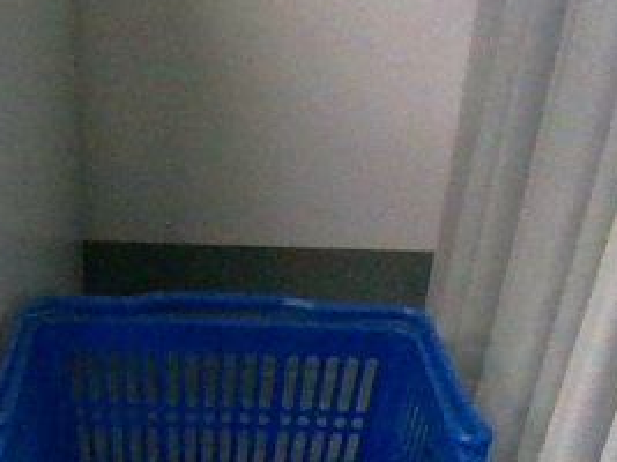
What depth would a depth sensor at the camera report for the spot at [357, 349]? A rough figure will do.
approx. 707 millimetres
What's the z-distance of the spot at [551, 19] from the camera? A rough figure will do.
approx. 690 millimetres
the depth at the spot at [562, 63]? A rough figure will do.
approx. 670 millimetres
